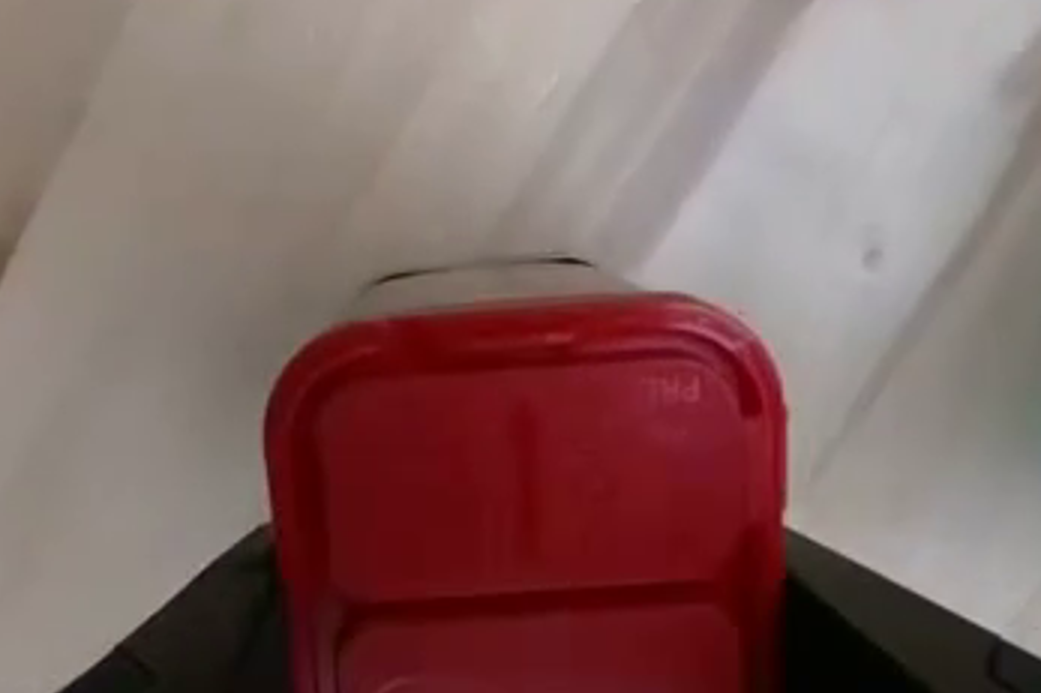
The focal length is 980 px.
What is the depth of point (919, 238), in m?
0.16
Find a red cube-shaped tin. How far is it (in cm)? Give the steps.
Position in the image: (529, 427)
Edges: (290, 603), (779, 598)
Size in the image = √((779 − 290)² + (603 − 598)²) = 489 px
Real size ≈ 4.5 cm
Depth = focal length × real size / size in the image = 980 × 4.5 / 489 = 9.0 cm
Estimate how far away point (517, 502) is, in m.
0.09
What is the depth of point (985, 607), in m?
0.18
